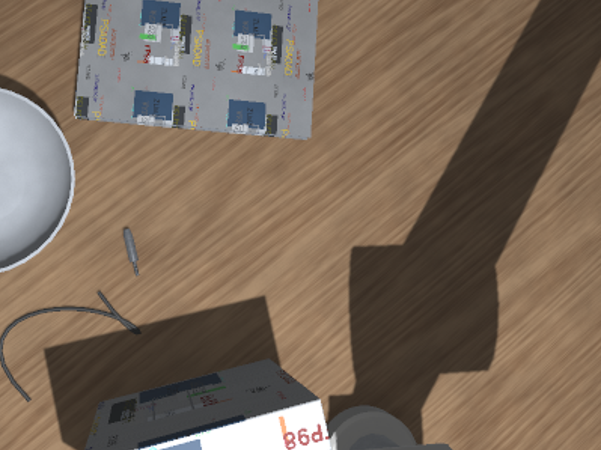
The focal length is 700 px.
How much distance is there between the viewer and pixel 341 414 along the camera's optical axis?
692 mm

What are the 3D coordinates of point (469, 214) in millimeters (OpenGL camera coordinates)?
(175, 12, -742)

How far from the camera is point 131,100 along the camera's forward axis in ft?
2.152

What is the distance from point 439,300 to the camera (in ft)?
2.396

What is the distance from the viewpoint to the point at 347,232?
28.05 inches

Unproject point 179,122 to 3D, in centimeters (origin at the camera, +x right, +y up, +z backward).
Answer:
(-11.6, 9.9, -66.5)

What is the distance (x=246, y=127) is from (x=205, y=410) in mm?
278

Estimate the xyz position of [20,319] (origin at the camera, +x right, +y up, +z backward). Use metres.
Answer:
(-0.258, -0.088, -0.636)

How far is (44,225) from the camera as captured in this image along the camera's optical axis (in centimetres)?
62.6

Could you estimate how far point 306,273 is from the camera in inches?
27.61

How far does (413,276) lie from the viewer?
72.5 centimetres

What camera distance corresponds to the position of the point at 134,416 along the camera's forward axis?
1.844 feet

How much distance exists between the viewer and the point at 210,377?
0.658 m
